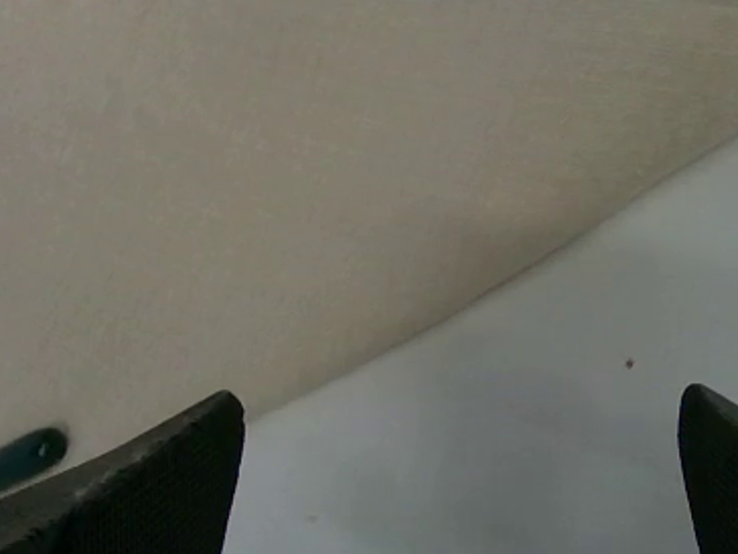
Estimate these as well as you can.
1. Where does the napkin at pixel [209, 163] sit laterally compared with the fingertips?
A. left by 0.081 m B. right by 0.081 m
A
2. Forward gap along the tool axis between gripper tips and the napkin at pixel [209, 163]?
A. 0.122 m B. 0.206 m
A
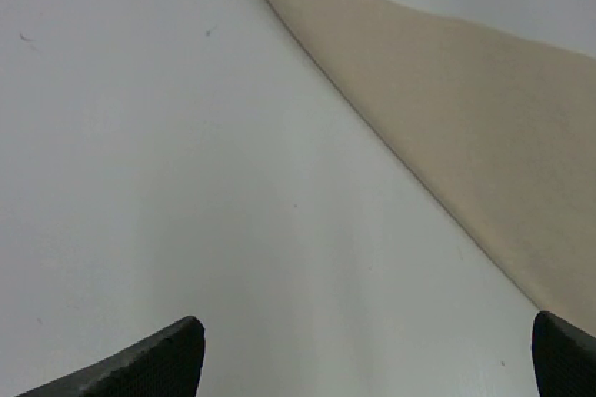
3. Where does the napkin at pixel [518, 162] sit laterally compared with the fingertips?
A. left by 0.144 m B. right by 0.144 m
B
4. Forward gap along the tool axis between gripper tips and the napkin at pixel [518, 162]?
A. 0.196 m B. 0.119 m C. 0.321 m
C
